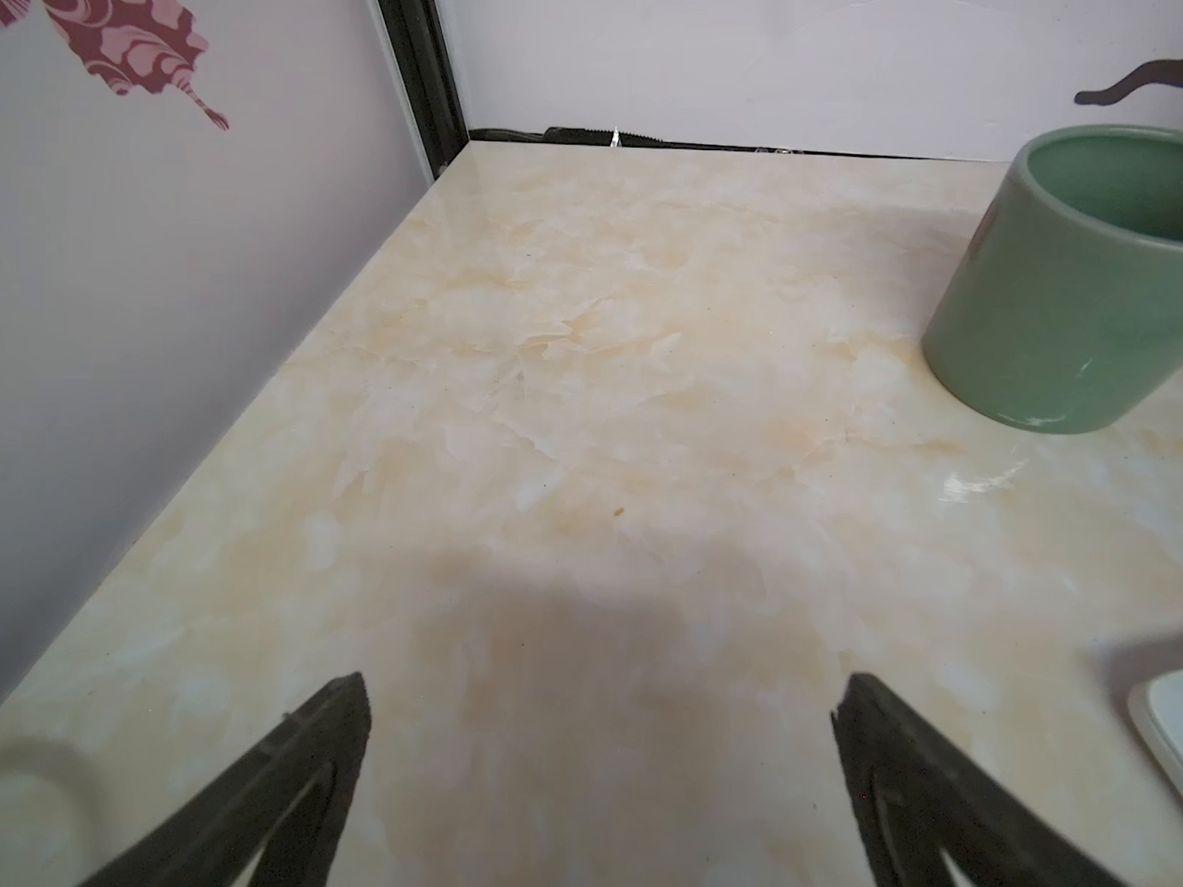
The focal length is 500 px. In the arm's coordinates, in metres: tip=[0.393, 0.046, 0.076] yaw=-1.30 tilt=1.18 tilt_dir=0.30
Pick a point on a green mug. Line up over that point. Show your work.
Green mug: at (1107, 283)
Spot straight below the gripper: (608, 766)
Gap right in the picture ≈ 0.161 m
Gap up in the picture ≈ 0.109 m
Picture right, in the arm's axes = (cos(yaw), sin(yaw)) = (cos(-1.30), sin(-1.30)) = (0.267, -0.964)
Picture up, in the arm's axes = (-sin(yaw), cos(yaw)) = (0.964, 0.267)
Move = gap right · picture right + gap up · picture up = 0.161 · (0.267, -0.964) + 0.109 · (0.964, 0.267) = (0.148, -0.126) m
New position = tip + move = (0.393, 0.046) + (0.148, -0.126) = (0.541, -0.080) m
Length of the move = √(0.148² + (-0.126)²) = 0.194 m
Lined up before the move (within 0.02 m)? 0.194 ≥ 0.02, so no
